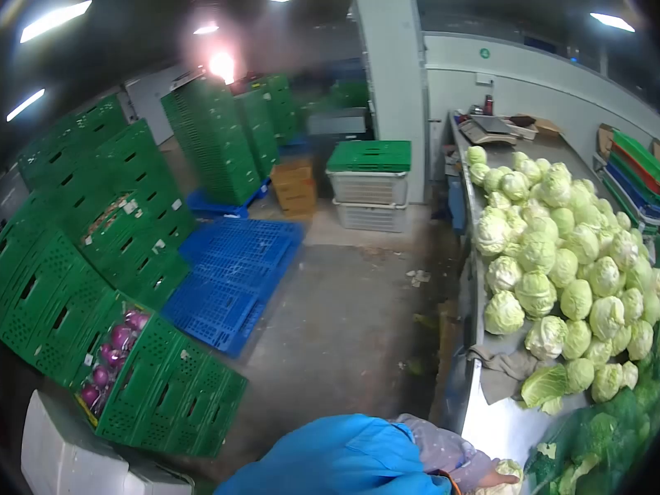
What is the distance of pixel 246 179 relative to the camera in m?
2.539

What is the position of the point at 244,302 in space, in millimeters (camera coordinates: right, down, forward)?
(-607, 395, 1714)

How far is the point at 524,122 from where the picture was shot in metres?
1.404

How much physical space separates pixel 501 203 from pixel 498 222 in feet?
0.901

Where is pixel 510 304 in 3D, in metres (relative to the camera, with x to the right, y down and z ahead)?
(0.474, 0.151, 0.529)

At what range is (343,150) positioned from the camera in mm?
1865

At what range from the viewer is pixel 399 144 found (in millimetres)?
1825

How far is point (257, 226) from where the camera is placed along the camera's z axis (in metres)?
2.315

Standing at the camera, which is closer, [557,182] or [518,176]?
[557,182]

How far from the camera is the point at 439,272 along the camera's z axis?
1.729 metres

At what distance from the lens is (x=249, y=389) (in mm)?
1330

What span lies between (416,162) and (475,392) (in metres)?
1.765

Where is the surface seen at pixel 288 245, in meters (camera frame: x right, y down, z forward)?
(-0.346, -0.013, 2.081)

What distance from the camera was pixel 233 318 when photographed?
1.628 metres

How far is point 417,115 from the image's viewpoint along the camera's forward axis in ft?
5.434

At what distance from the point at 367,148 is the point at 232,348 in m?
1.766

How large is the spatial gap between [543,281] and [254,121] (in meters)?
2.801

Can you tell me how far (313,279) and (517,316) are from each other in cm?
148.1

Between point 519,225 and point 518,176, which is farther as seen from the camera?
point 518,176

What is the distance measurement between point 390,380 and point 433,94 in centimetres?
233.0
